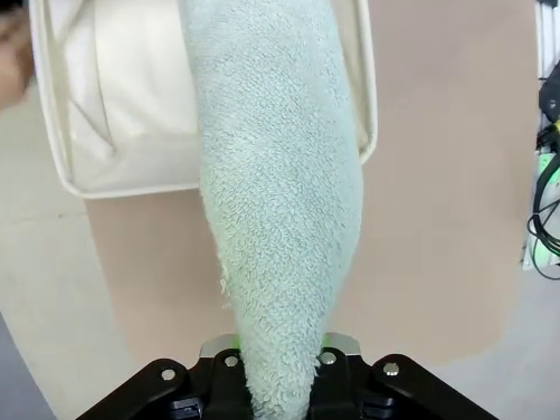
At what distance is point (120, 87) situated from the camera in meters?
0.397

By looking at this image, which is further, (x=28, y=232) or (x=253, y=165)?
(x=28, y=232)

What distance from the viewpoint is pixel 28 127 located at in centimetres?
126.6

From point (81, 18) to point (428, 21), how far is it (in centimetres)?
37.7

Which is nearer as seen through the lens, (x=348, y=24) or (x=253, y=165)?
(x=253, y=165)

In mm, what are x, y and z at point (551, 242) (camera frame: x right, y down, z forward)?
(444, 50, 557)

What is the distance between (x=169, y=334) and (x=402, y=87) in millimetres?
430

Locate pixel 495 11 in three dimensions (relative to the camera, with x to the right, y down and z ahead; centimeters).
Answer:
(26.2, -24.4, 40.3)

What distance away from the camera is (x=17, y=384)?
1.683m

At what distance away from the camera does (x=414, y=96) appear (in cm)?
43.4

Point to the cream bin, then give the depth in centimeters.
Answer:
(70, 158), 34.8 centimeters

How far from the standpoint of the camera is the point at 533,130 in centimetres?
45.9

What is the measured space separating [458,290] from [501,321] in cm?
12.1

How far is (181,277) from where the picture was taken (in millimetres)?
485

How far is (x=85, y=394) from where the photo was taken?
1.729m

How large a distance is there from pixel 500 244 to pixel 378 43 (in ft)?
1.066

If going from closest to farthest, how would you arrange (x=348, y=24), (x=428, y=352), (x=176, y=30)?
1. (x=348, y=24)
2. (x=176, y=30)
3. (x=428, y=352)

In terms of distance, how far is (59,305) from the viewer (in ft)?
5.032
